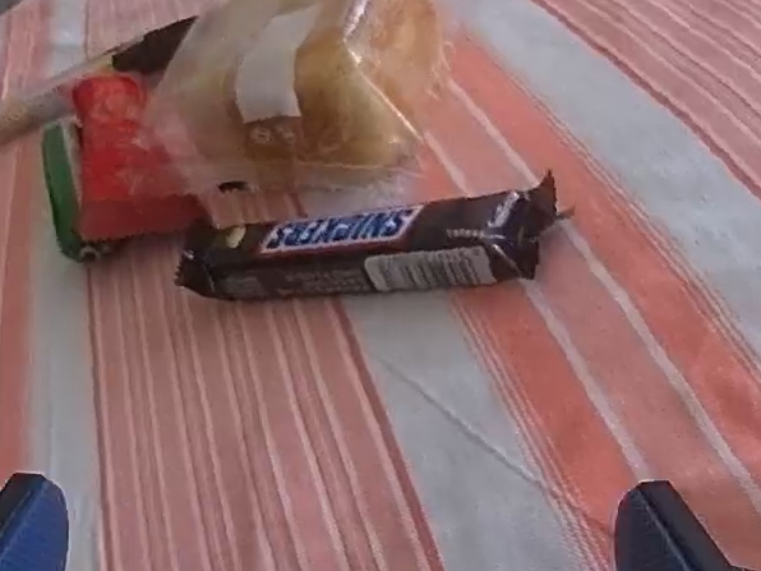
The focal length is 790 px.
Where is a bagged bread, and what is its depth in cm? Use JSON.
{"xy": [317, 63], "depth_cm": 21.0}
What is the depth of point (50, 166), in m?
0.306
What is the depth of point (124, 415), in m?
0.223
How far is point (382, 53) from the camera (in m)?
0.217
